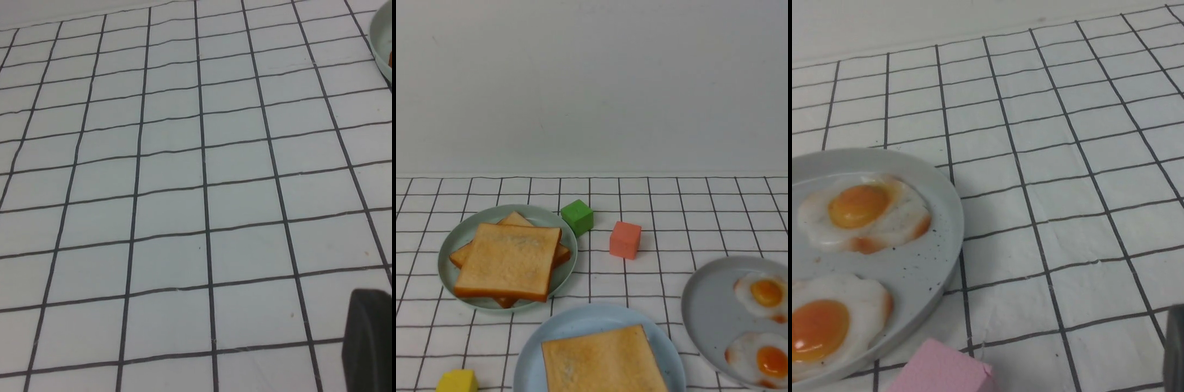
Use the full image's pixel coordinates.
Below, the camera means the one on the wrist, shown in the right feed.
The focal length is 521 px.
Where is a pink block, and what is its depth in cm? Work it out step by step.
Location: (944, 377)
Endpoints: (897, 376), (994, 376)
Span in pixels = 994 − 897 = 97 px
Physical span ≈ 4.1 cm
Distance = focal length × physical span / span in pixels = 521 × 4.1 / 97 = 22.0 cm
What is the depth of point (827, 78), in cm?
49.6
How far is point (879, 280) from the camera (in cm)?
30.4
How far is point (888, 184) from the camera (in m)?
0.357
